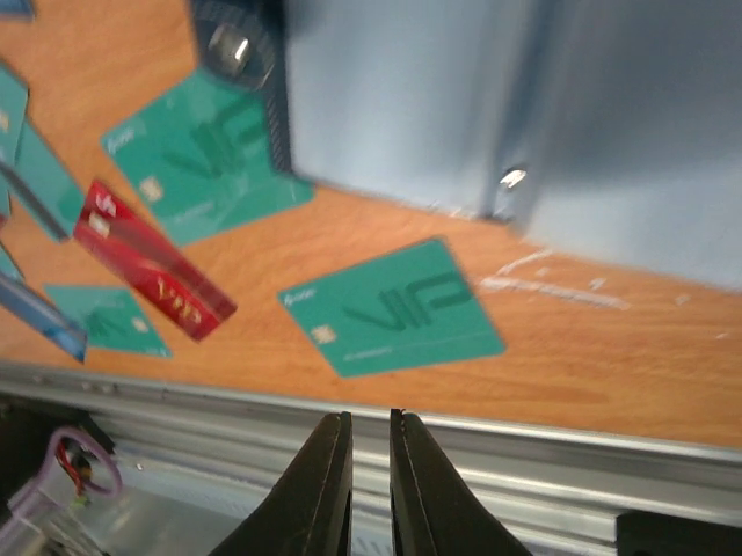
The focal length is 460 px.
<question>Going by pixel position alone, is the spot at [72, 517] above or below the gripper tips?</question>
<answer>Below.</answer>
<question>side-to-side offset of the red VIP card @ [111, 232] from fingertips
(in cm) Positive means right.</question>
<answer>-13</answer>
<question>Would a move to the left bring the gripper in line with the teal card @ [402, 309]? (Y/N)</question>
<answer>N.</answer>
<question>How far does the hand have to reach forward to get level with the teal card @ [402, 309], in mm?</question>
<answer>82</answer>
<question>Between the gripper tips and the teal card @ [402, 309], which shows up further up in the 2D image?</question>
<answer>The teal card @ [402, 309].</answer>
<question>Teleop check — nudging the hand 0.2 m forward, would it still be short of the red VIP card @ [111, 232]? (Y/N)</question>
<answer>N.</answer>
